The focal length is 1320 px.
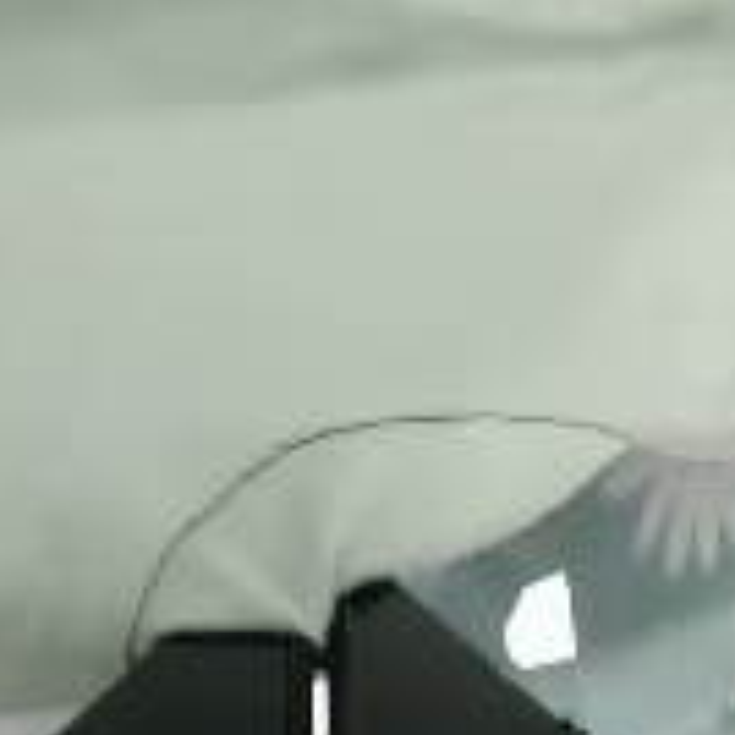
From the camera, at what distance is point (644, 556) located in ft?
1.45

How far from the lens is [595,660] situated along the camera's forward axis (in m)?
0.43

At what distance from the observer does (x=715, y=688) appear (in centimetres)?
47.9

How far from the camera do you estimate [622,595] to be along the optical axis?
1.439 feet

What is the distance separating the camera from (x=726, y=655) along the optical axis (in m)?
0.48
